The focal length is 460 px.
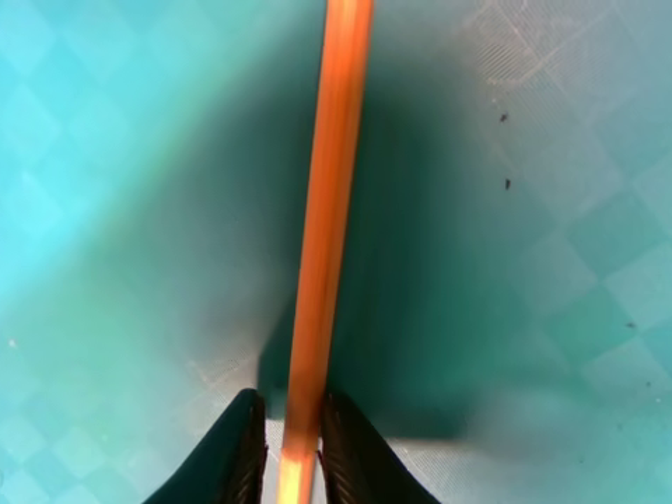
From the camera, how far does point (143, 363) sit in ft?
0.331

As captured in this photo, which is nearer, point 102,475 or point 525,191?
point 525,191

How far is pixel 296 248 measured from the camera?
91 millimetres

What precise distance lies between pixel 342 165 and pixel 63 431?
97mm

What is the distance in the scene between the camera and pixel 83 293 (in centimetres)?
9.9

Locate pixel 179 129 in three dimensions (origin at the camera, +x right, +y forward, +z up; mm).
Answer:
(-31, 87, 24)

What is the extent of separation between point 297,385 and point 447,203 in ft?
0.153

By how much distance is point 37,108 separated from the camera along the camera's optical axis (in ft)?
0.294

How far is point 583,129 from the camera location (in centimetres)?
8.0

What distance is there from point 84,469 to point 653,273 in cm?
13.3

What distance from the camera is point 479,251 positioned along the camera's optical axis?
0.284 ft

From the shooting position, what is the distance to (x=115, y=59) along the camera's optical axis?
0.086 metres

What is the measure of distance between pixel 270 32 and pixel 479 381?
78mm

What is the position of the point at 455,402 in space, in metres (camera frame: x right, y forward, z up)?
(0.024, 0.094, -0.030)

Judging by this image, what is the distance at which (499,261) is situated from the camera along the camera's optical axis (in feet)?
0.285

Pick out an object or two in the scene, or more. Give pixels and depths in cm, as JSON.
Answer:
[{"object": "chopstick", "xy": [324, 210], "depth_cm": 8.5}]

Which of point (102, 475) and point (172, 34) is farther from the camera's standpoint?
point (102, 475)
